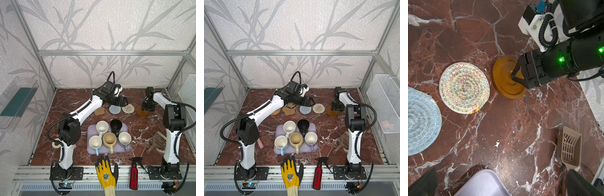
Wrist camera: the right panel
What's the cream coaster at [464, 88]'s width?
Somewhere near 0.104 metres.
What depth would a depth sensor at the camera report for the cream coaster at [464, 88]?
About 0.283 metres.
